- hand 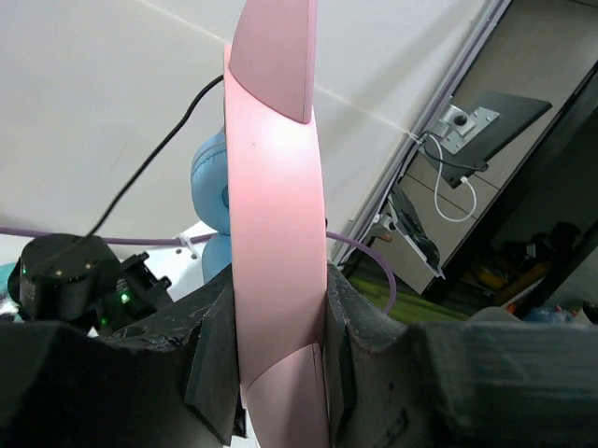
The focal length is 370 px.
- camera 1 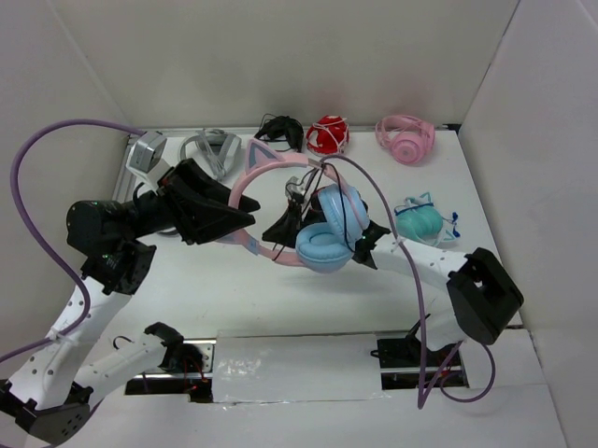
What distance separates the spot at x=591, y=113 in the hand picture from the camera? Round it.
3.0 m
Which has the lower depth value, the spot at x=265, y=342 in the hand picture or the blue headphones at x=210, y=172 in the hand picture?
the spot at x=265, y=342 in the hand picture
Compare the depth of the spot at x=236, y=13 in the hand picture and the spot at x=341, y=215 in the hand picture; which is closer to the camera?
the spot at x=236, y=13 in the hand picture
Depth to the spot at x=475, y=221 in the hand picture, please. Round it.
3.4 m
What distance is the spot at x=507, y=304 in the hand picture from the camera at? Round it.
4.1 m
